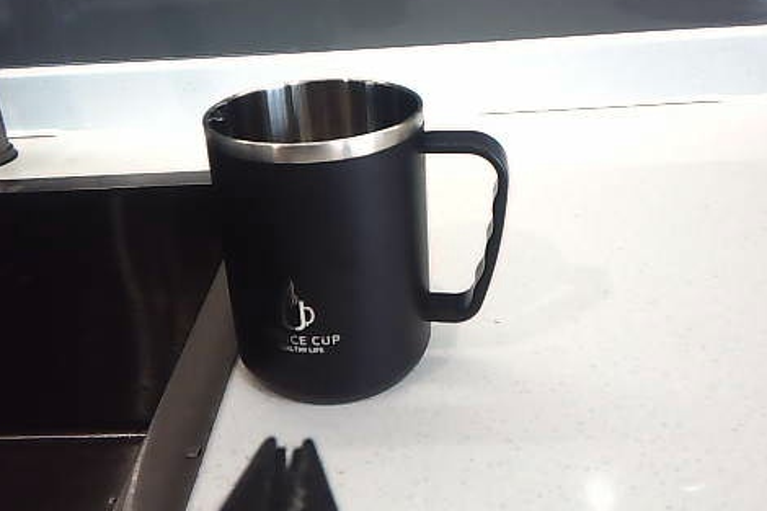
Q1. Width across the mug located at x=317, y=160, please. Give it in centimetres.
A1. approximately 10.8 cm

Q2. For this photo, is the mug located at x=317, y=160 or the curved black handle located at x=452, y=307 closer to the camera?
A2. the mug

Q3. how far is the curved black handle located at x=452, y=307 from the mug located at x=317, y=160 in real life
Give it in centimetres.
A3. approximately 9.4 cm

